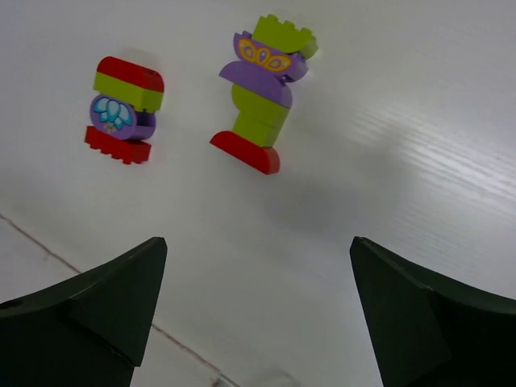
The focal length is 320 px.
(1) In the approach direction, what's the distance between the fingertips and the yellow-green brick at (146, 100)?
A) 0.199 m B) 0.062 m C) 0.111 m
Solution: A
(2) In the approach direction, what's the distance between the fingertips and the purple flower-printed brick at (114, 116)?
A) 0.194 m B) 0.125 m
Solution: A
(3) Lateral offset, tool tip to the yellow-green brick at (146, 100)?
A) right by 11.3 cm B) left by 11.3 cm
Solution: B
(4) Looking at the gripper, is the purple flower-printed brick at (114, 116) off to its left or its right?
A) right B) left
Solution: B
